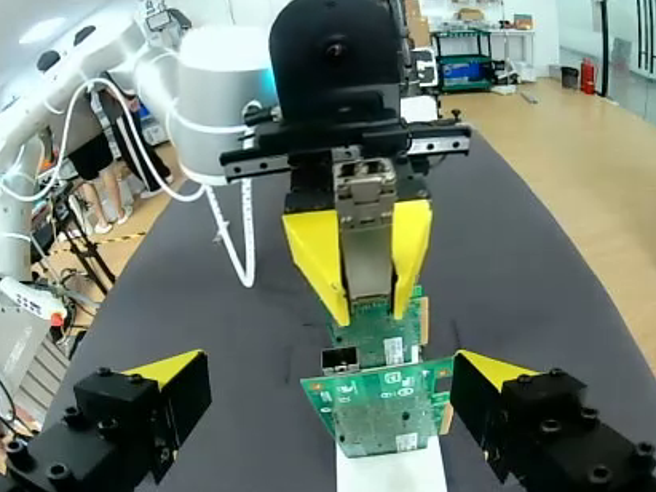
1. For this image, determine the depth of the surface at (288, 334). No need to be exact. Don't use digits.
thirty-four centimetres
2. Find which of the surface at (447, 170) and the surface at (162, 21) lies farther from the camera.
the surface at (162, 21)
3. Would you say the surface at (412, 334) lies more than 10 centimetres from where the camera is? Answer yes or no.
yes
